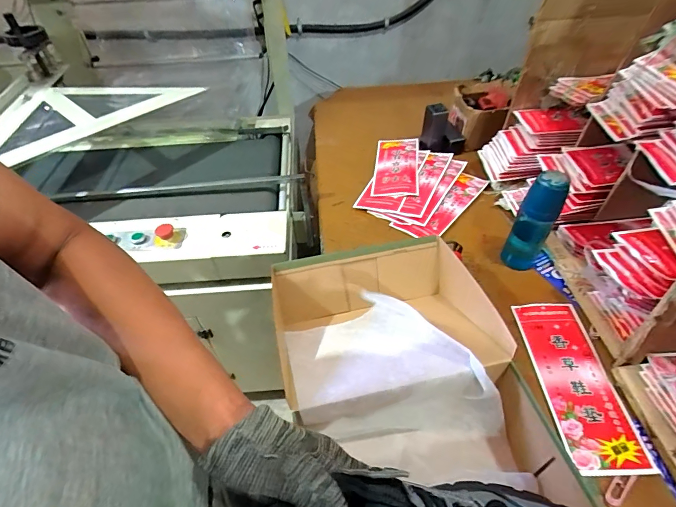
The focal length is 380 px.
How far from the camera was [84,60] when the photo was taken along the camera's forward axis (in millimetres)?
1401

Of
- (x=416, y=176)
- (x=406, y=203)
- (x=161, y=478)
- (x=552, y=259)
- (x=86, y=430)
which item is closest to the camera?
(x=86, y=430)

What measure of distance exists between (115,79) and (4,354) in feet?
5.284

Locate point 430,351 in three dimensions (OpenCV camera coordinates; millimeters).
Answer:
(144, 153, 589)

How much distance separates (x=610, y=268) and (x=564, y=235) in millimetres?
197

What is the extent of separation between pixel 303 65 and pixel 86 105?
113.3cm

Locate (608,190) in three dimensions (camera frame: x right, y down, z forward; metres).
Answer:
(0.566, -0.131, 0.792)

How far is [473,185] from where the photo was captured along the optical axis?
101.6cm

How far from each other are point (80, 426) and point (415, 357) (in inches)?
17.37

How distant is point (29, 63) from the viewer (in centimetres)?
111.1

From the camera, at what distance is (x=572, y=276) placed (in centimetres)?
77.6

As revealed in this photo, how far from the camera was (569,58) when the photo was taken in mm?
829

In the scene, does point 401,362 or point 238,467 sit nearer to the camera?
point 238,467

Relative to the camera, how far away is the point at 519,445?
1.744ft

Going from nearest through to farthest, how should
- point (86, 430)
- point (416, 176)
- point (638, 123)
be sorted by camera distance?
point (86, 430)
point (638, 123)
point (416, 176)

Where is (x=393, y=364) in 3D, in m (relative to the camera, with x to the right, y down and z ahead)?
(0.083, 0.167, 0.569)

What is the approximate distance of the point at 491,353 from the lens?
57.2cm

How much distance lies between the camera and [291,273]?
0.724 metres

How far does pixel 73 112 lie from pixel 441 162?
102.6 cm

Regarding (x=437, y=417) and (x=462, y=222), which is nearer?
(x=437, y=417)

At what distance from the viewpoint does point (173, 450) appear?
0.306m

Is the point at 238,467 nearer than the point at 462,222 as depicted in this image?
Yes

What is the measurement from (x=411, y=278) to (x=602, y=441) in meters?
0.395
